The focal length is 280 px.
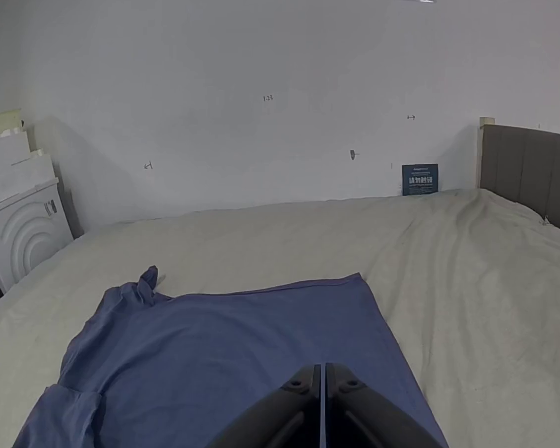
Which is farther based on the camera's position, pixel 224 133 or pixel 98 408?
pixel 224 133

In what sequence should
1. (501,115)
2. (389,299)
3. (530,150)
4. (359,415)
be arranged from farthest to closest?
(501,115) → (530,150) → (389,299) → (359,415)

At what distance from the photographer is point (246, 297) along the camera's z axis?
1.820 feet

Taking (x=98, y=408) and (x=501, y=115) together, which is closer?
(x=98, y=408)

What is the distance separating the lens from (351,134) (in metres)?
1.150

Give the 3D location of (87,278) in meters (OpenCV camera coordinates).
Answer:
(-0.632, 0.155, 0.779)

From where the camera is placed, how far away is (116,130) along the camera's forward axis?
1.271 metres

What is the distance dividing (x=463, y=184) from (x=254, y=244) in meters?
1.024

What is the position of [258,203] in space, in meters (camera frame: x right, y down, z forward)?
(-0.102, -0.097, 1.307)

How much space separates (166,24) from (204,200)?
891mm

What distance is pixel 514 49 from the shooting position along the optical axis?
86.3 centimetres

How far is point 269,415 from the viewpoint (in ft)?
0.231

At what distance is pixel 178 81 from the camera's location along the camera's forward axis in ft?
3.804

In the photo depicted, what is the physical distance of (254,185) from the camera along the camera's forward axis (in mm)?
1280

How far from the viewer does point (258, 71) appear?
1.110 meters

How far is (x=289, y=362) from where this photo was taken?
38.3 cm

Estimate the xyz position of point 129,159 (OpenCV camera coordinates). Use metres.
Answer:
(-0.777, -0.341, 1.312)

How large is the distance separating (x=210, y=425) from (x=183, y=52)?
136.8cm

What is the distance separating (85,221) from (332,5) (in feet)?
5.637

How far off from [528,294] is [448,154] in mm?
913

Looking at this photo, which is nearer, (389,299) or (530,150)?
(389,299)

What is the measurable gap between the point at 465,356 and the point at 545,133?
2.485ft

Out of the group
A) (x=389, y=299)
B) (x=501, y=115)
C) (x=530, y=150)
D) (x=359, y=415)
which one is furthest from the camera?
(x=501, y=115)
